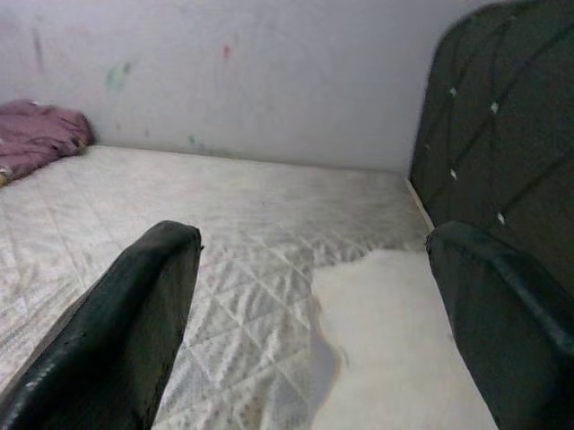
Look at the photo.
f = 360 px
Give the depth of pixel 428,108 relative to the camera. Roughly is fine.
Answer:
I'd say 112 centimeters.
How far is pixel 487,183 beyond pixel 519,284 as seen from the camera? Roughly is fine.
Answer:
About 63 centimeters further away.
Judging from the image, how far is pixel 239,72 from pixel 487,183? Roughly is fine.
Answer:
Roughly 89 centimeters in a straight line.
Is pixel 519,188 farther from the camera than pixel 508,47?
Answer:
no
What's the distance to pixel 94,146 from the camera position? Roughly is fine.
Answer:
Looks like 140 centimeters.
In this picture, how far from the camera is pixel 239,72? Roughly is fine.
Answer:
That's 126 centimeters.
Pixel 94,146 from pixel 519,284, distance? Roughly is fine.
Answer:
Approximately 157 centimeters.
